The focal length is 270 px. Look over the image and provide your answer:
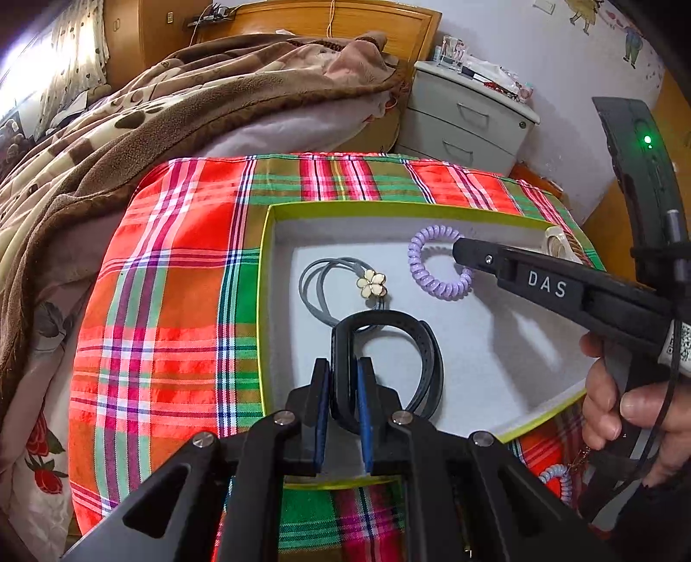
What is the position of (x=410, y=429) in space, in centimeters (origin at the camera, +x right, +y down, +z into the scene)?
(2.0, 3.9, 6.9)

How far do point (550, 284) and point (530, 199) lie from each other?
29.5 centimetres

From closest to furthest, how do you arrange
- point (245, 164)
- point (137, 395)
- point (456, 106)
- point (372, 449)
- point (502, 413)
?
point (372, 449)
point (137, 395)
point (502, 413)
point (245, 164)
point (456, 106)

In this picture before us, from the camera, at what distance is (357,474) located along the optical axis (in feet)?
0.34

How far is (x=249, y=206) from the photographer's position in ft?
0.61

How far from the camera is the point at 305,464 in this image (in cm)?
6.1

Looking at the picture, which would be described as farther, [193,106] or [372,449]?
[193,106]

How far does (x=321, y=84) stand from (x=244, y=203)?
41.7 centimetres

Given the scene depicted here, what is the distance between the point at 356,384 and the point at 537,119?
33.89 inches

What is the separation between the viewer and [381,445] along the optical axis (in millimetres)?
67

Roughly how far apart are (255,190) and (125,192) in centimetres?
19.9

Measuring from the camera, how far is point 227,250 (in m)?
0.17

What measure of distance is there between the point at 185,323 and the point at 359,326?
3.94 inches

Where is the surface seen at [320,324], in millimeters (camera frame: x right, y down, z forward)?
(-12, 15, 146)

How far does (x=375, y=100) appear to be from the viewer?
52.5cm

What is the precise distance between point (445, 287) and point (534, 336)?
0.08 metres

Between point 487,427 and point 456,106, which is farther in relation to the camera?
point 456,106

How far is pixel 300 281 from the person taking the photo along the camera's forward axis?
156mm

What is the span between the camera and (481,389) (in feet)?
0.44

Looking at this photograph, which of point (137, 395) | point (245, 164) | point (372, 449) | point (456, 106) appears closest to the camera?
point (372, 449)

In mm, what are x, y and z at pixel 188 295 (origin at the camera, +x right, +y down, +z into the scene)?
(-94, -1, 144)

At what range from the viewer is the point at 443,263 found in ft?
0.59
